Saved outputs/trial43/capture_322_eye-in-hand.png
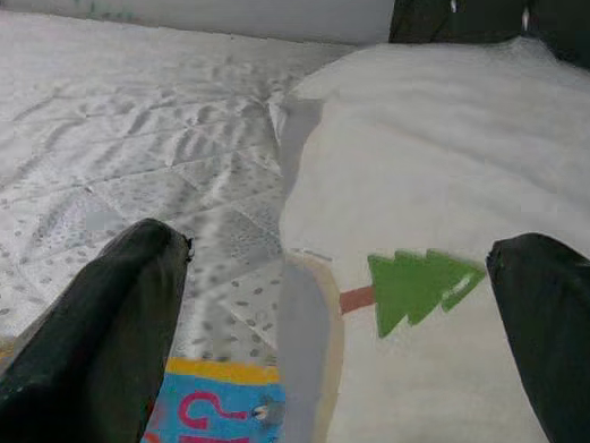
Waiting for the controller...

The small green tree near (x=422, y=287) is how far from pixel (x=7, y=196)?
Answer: The distance is about 16.5 inches.
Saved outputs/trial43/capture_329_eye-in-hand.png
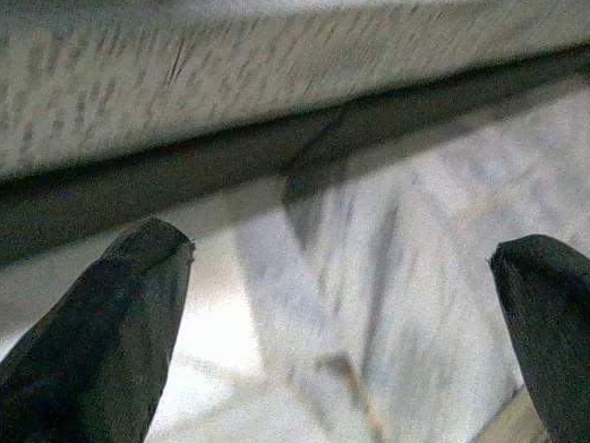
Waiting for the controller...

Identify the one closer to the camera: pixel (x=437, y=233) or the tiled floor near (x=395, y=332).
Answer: The tiled floor near (x=395, y=332), by the look of it.
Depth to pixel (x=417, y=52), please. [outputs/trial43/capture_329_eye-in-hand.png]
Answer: The depth is 18.6 inches.
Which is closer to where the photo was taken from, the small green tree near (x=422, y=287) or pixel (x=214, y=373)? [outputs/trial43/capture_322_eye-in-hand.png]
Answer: Pretty sure it's the small green tree near (x=422, y=287).
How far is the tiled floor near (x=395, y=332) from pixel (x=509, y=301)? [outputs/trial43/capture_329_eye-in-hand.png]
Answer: My estimate is 26.0 inches.
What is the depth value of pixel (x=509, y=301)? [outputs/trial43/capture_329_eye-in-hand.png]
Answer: Looks like 3.8 inches.
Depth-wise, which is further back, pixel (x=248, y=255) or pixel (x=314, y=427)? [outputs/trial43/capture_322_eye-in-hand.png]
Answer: Pixel (x=248, y=255) is farther.
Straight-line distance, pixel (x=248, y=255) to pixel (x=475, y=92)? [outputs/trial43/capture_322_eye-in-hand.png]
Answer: Estimated: 8.8 inches.
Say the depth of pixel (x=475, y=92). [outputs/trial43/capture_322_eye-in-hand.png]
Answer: Its depth is about 11.0 inches.
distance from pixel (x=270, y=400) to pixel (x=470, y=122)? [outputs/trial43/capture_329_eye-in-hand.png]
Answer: Around 28.2 inches, point to point.
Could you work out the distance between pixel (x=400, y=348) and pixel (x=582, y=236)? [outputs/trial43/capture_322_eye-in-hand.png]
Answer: That's roughly 3.2 inches.
